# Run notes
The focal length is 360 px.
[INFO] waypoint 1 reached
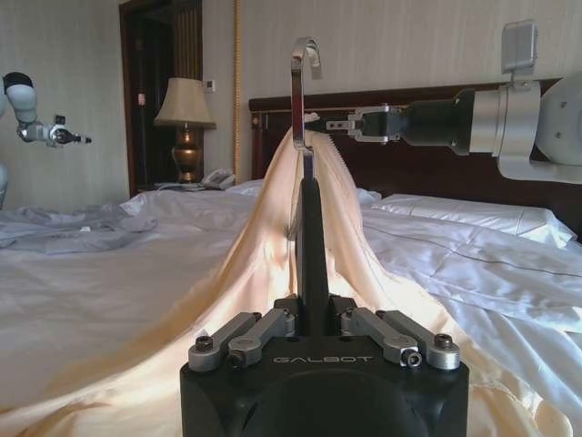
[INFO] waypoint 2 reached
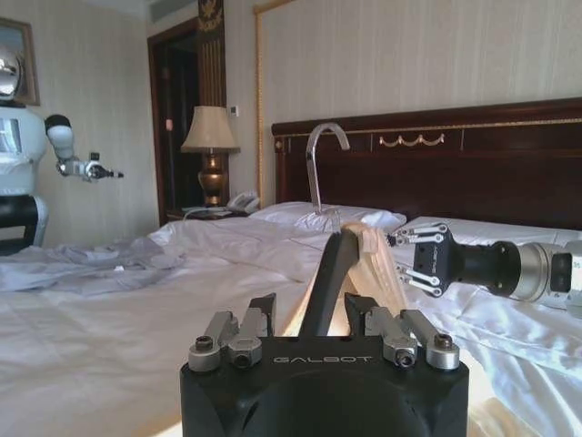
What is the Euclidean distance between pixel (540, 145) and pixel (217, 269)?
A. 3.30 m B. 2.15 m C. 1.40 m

C.

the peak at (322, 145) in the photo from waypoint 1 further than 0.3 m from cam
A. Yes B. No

A.

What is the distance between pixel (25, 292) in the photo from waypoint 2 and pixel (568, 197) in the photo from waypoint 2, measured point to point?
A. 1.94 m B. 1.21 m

A.

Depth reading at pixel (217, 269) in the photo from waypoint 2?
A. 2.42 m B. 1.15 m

B.

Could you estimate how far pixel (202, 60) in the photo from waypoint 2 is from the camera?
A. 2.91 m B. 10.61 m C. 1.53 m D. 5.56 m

A.

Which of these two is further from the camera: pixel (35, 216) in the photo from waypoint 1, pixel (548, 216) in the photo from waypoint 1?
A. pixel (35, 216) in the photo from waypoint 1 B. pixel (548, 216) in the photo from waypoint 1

B.

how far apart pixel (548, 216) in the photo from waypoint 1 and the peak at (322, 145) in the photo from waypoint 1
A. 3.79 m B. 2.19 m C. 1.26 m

C.

